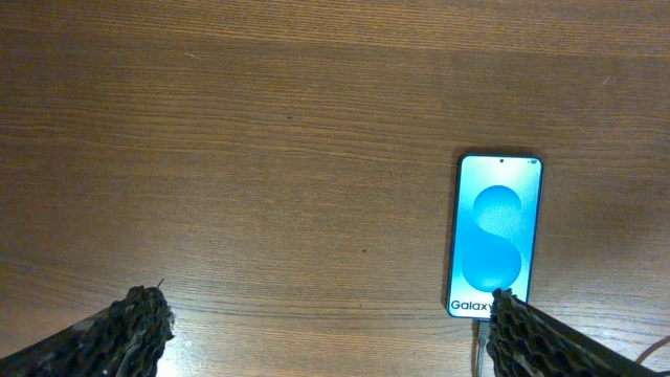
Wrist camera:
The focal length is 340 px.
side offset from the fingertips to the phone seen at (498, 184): right 15.1 centimetres
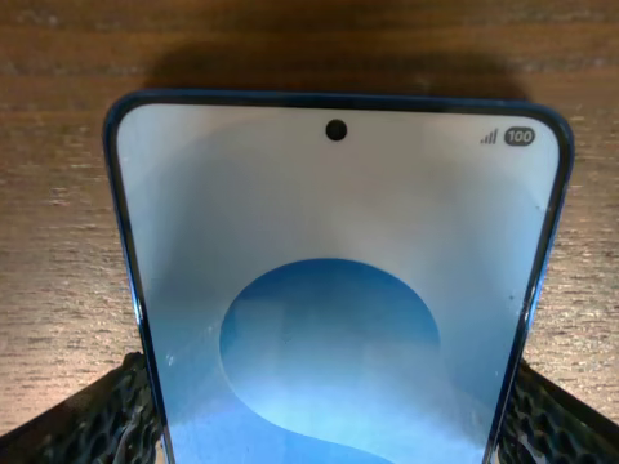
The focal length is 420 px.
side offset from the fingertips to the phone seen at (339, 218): right 0.1 centimetres
